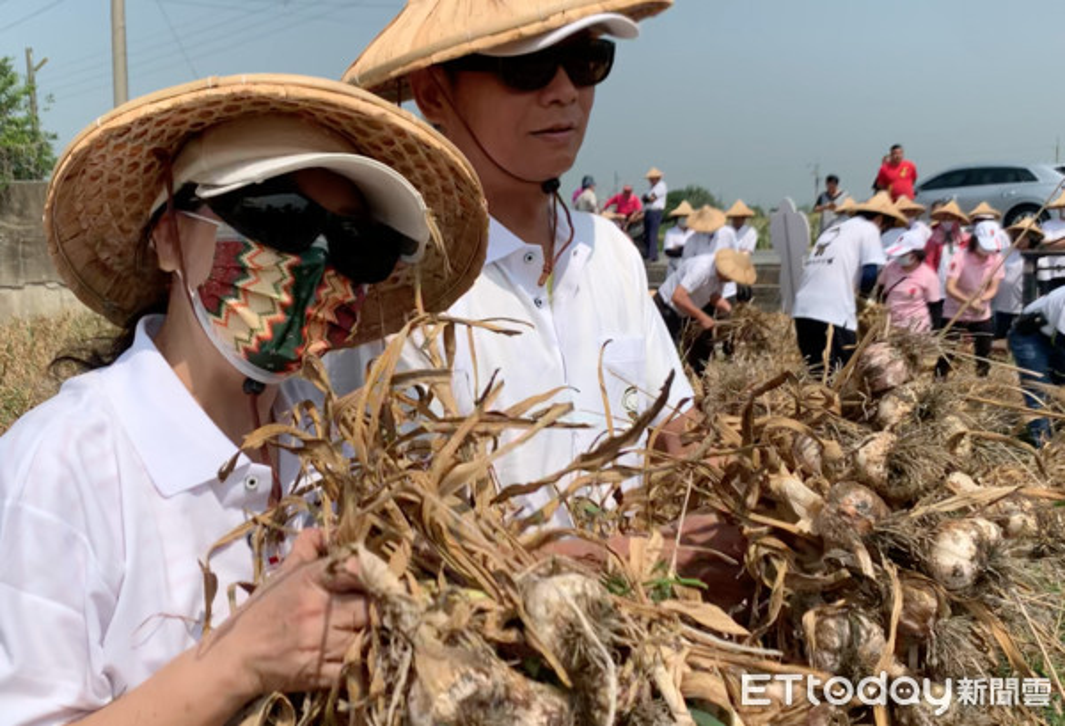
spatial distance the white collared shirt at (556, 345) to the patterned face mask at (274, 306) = 47cm
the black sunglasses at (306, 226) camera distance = 127cm
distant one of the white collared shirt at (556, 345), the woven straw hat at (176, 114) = the white collared shirt
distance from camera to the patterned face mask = 127cm
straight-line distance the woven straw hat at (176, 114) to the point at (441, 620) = 47cm
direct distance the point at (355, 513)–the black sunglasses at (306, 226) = 28cm
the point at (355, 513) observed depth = 109cm
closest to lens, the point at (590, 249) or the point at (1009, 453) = the point at (1009, 453)
